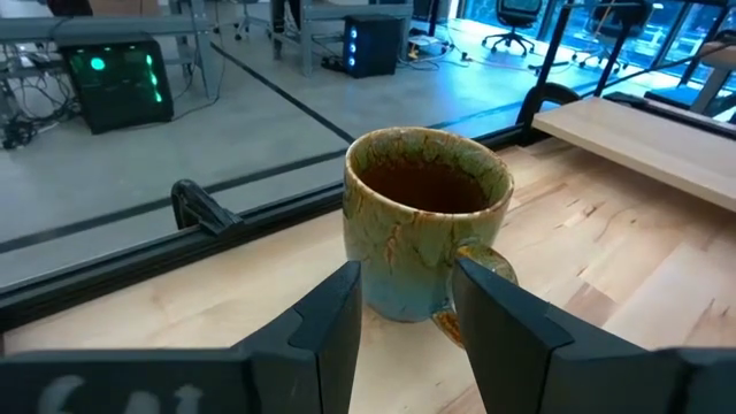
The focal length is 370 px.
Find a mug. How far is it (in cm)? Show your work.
Position in the image: (428, 182)
Endpoints: (425, 129), (432, 318)
Apparent size = √((432 - 425)² + (318 - 129)²) = 189 px
Real size ≈ 12.6 cm
Depth = focal length × real size / apparent size = 370 × 12.6 / 189 = 24.7 cm
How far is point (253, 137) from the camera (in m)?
2.217
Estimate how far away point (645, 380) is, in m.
0.040
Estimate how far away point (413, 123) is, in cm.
258.3
